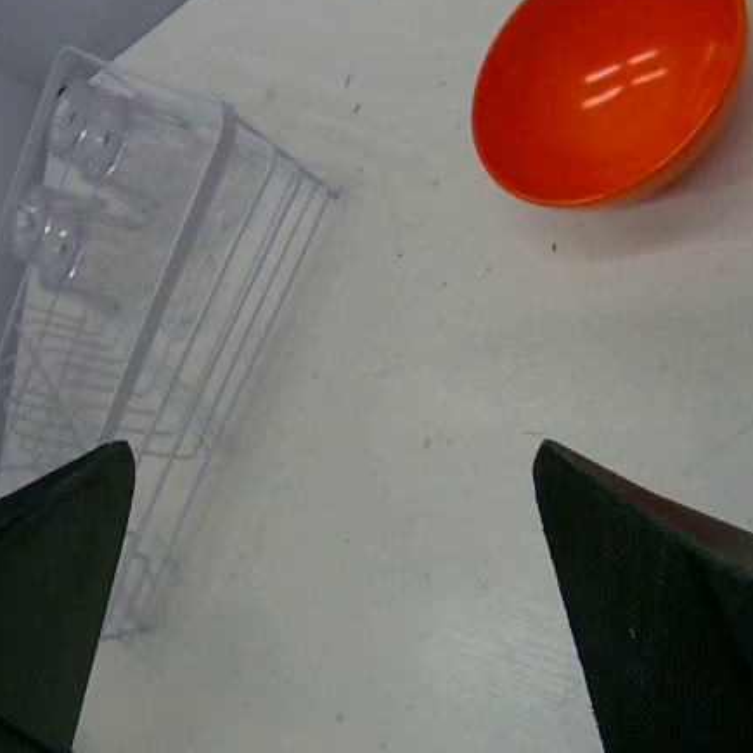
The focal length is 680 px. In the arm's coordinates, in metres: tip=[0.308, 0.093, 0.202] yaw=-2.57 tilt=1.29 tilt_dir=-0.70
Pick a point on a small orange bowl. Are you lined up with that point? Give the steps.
Small orange bowl: at (611, 70)
Where the gripper would land, going straight down: (667, 483)
Gap right in the image ≈ 0.013 m, after correcting for the viewing angle (in raw pixels, the point is left of the landing spot)
Gap up in the image ≈ 0.175 m
Image right, in the arm's axes = (cos(yaw), sin(yaw)) = (cos(-2.57), sin(-2.57)) = (-0.841, -0.541)
Image up, in the arm's axes = (-sin(yaw), cos(yaw)) = (0.541, -0.841)
Move = gap right · image right + gap up · image up = 0.013 · (-0.841, -0.541) + 0.175 · (0.541, -0.841) = (0.084, -0.154) m
Goal = tip + move = (0.308, 0.093) + (0.084, -0.154) = (0.392, -0.061) m
Length of the move = √(0.084² + (-0.154)²) = 0.175 m
Lined up (within 0.02 m)? 0.175 ≥ 0.02, so no
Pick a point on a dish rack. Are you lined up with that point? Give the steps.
Dish rack: at (77, 281)
Where the gripper would land, going straight down: (667, 483)
Gap right in the image ≈ -0.363 m
Gap up in the image ≈ 0.166 m
Image right, in the arm's axes = (cos(yaw), sin(yaw)) = (cos(-2.57), sin(-2.57)) = (-0.841, -0.541)
Image up, in the arm's axes = (-sin(yaw), cos(yaw)) = (0.541, -0.841)
Move = gap right · image right + gap up · image up = -0.363 · (-0.841, -0.541) + 0.166 · (0.541, -0.841) = (0.395, 0.057) m
Goal = tip + move = (0.308, 0.093) + (0.395, 0.057) = (0.703, 0.150) m
Length of the move = √(0.395² + 0.057²) = 0.399 m
Lined up (within 0.02 m)? 0.399 ≥ 0.02, so no
